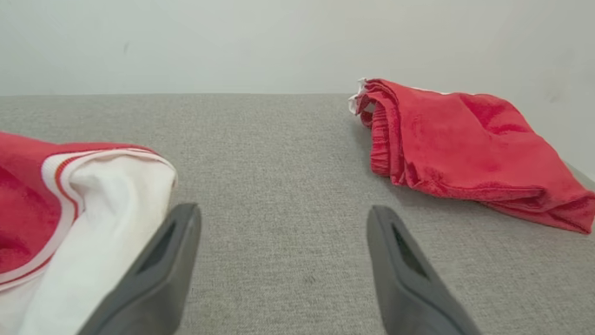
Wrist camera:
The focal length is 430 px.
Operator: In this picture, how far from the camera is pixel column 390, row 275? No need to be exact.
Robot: Looks like 9 centimetres.
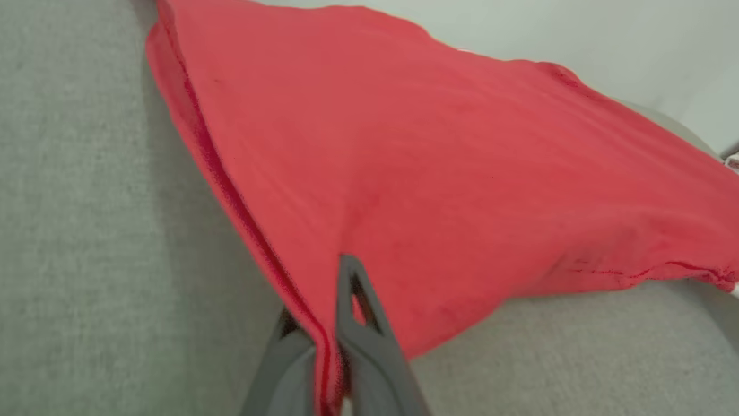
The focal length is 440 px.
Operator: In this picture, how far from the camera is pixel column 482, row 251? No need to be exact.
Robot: Looks like 18 centimetres.
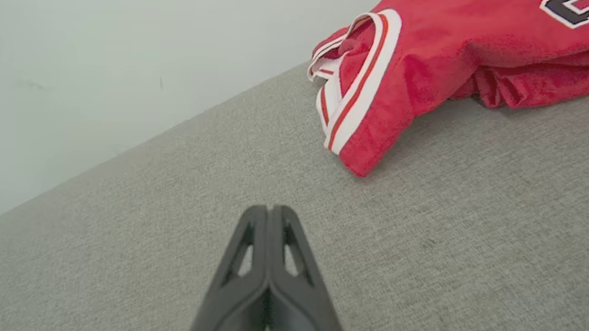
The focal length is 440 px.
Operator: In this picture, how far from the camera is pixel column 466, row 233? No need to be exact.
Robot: Looks like 20 centimetres.
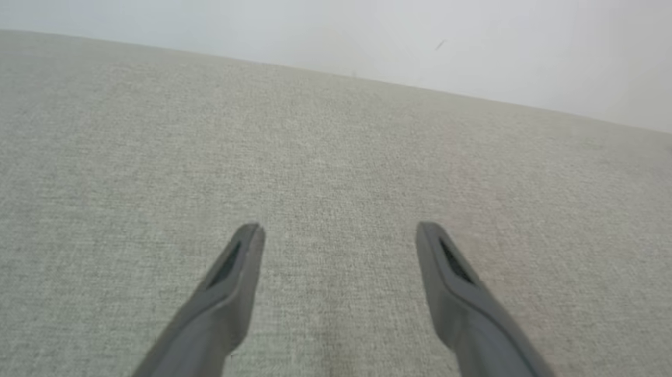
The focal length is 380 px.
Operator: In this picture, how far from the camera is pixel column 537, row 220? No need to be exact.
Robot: Looks like 23 centimetres.
